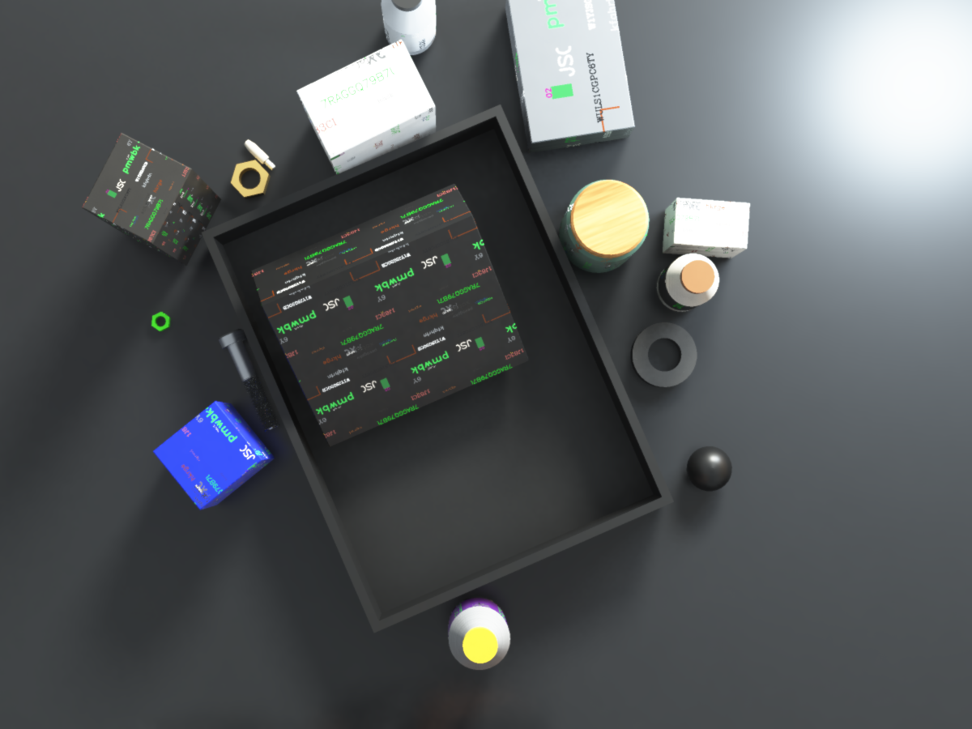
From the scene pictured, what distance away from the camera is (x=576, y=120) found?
1.738 m

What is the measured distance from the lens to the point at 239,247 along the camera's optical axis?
1786 mm

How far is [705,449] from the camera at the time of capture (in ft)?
5.775

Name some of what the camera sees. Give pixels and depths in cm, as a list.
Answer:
- box (214, 454): 165.9 cm
- bottle (688, 283): 167.3 cm

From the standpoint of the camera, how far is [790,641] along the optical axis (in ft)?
5.859

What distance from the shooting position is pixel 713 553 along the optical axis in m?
1.787

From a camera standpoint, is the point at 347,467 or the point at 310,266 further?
the point at 347,467

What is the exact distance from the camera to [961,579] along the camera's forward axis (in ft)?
5.877

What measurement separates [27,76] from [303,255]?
0.345m

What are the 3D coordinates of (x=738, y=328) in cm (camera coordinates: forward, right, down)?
(179.6, 24.3, -3.5)

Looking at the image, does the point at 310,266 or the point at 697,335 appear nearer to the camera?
the point at 310,266

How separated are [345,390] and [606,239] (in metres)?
0.274

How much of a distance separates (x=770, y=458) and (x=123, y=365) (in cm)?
62.7

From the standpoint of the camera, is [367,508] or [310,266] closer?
[310,266]

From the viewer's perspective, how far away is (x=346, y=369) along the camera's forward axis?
66.45 inches

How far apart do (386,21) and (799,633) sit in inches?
27.43

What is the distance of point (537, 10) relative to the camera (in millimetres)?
1741

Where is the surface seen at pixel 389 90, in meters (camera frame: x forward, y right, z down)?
(1.631, -0.085, -0.240)
